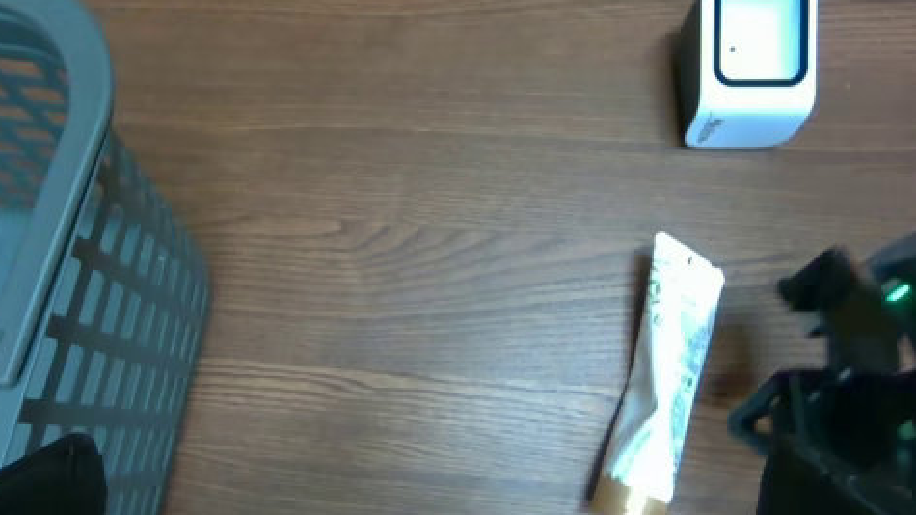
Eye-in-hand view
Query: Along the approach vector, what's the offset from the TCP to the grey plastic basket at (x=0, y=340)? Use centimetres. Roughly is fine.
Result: 12 cm
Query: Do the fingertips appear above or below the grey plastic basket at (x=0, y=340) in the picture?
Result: below
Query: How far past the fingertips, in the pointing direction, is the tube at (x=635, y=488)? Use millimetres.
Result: 248 mm
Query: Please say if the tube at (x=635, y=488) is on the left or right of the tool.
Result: right
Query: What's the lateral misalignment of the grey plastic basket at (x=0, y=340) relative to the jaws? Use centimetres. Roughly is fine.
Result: left: 16 cm
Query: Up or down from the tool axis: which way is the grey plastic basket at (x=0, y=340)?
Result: down
